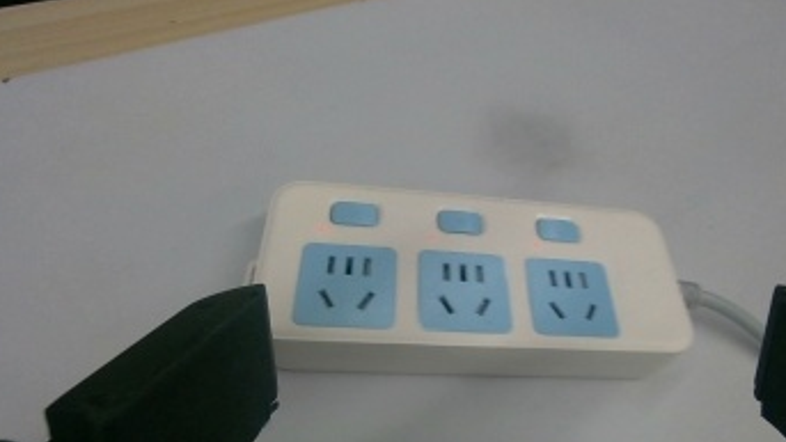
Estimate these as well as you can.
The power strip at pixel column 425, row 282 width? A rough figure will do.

0.07 m

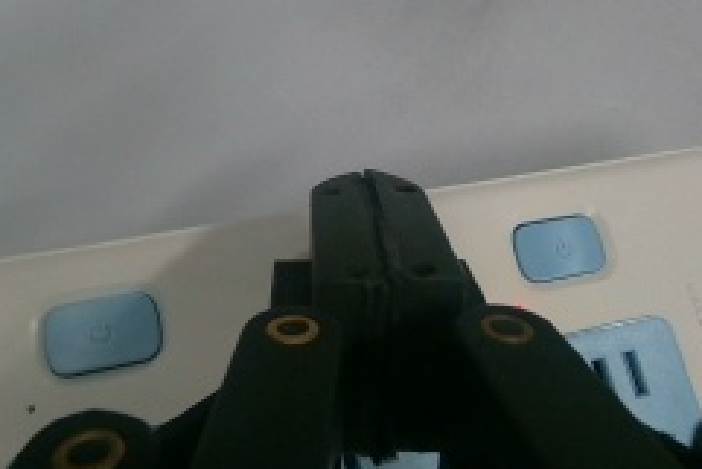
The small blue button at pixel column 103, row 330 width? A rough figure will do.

0.01 m

